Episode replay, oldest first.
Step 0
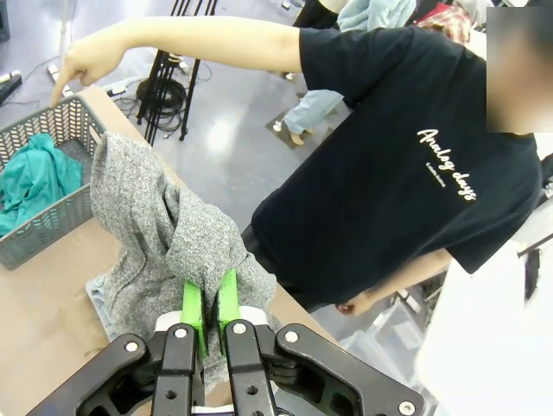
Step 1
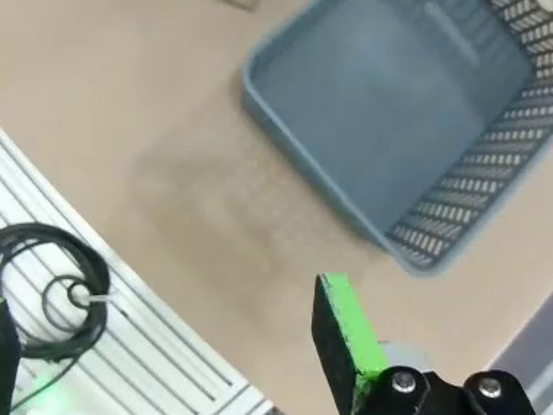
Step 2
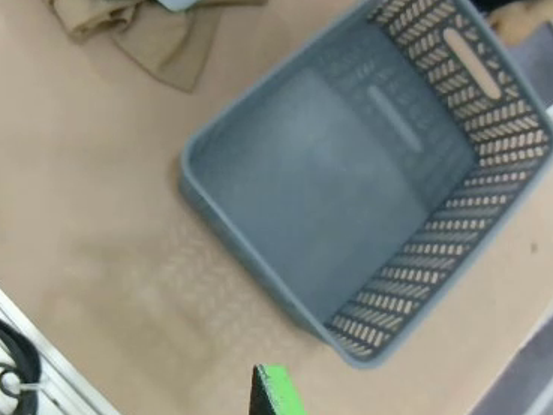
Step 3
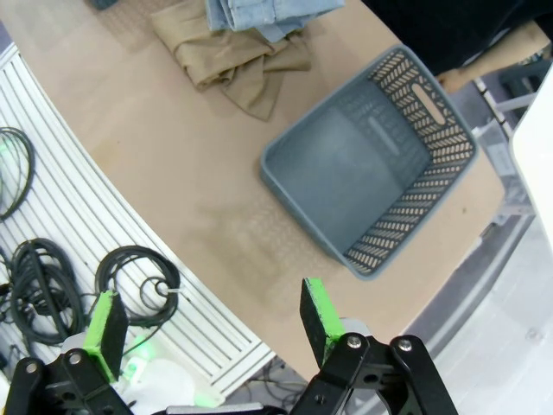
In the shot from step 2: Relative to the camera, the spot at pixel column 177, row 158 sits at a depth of 0.51 metres.
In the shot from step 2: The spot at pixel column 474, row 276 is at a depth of 0.59 metres.
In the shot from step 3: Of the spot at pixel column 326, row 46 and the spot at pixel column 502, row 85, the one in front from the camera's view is the spot at pixel column 326, row 46.
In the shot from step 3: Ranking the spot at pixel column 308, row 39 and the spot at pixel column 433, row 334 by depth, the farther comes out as the spot at pixel column 433, row 334.
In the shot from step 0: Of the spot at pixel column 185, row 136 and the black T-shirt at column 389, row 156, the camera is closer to the black T-shirt at column 389, row 156.
